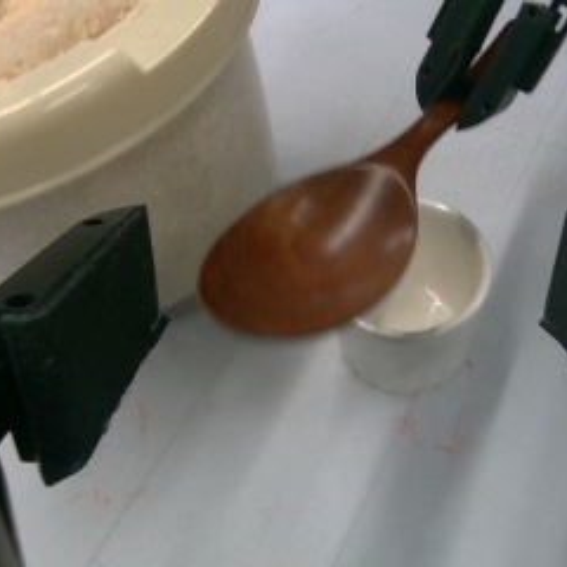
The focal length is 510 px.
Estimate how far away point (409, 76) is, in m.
0.35
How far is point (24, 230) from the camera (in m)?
0.18
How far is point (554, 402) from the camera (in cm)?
23.0
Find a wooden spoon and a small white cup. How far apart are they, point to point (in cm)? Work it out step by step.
Wooden spoon: pixel (305, 261), depth ~ 14.2 cm
Small white cup: pixel (407, 339), depth ~ 18.2 cm
Offset in the image plane ~ 4.4 cm
Depth offset = 18.2 - 14.2 = 4.0 cm
Distance = sqrt(offset in the image plane**2 + depth offset**2) = sqrt(4.4**2 + 4.0**2) = 5.9 cm
